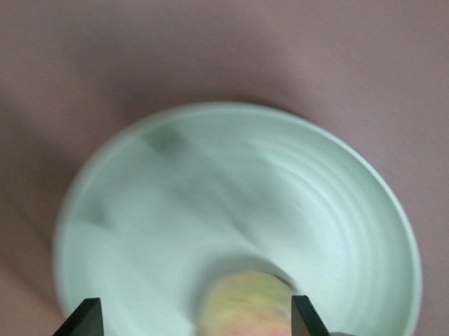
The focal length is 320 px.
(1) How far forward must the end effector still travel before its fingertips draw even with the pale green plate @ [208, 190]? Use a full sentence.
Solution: Looking down the gripper's axis, the fingertips are behind the pale green plate @ [208, 190] by 4.7 cm.
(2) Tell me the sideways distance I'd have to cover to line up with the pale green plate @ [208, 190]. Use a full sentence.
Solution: The left/right gap between the gripper fingers and the pale green plate @ [208, 190] measures 0.5 cm to the right.
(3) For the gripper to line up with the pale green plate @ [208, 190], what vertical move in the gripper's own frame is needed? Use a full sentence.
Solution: On the wrist cam picture, the pale green plate @ [208, 190] is away from where the fingers aim, vertically, by 5.3 cm up.
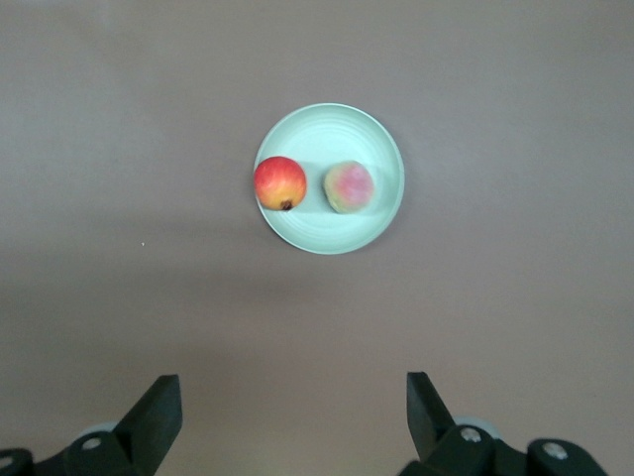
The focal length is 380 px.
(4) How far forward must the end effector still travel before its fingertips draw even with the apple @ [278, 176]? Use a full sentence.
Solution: Looking down the gripper's axis, the fingertips are behind the apple @ [278, 176] by 36.1 cm.
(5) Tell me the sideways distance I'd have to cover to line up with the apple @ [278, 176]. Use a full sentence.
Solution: The left/right gap between the gripper fingers and the apple @ [278, 176] measures 4.0 cm to the left.
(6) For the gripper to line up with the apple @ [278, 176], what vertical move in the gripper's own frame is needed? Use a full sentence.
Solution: On the wrist cam picture, the apple @ [278, 176] is away from where the fingers aim, vertically, by 10.3 cm up.
